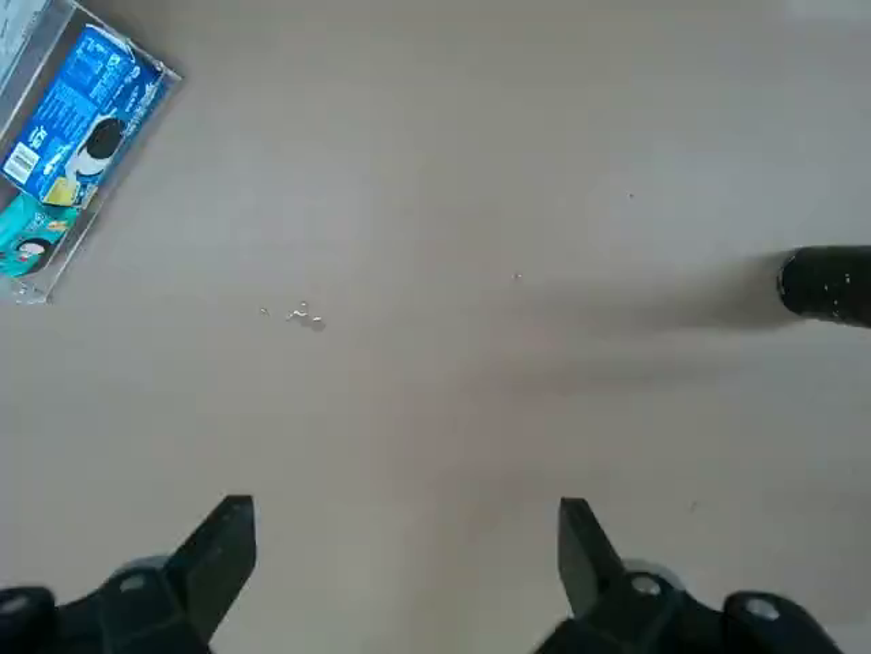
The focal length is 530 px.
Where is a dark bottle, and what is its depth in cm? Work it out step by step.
Location: (824, 282)
Edge pixels: (824, 247), (824, 319)
Apparent span = 319 - 247 = 72 px
Actual span ~ 8.2 cm
Depth = focal length * actual span / apparent span = 530 * 8.2 / 72 = 60.4 cm
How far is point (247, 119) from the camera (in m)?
0.596
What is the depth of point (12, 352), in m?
0.633
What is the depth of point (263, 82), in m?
0.591
